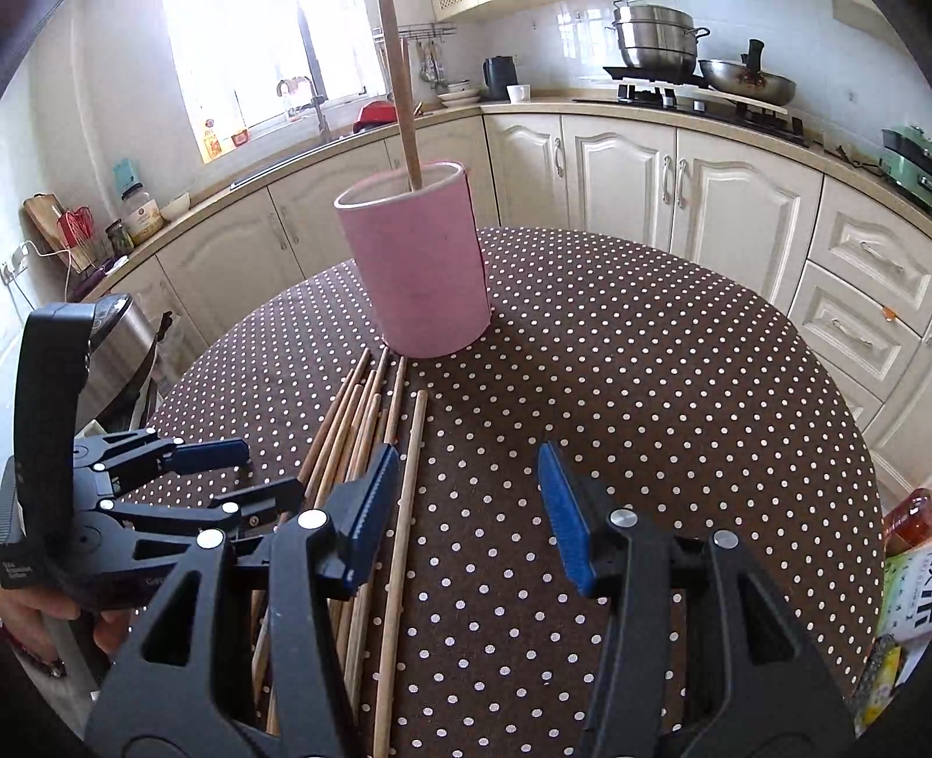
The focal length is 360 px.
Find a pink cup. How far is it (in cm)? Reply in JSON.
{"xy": [415, 243], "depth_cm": 19.4}
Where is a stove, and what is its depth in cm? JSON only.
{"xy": [691, 95], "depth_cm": 67.8}
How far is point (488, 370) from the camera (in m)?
0.239
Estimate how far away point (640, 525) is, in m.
0.073
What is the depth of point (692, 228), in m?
0.825
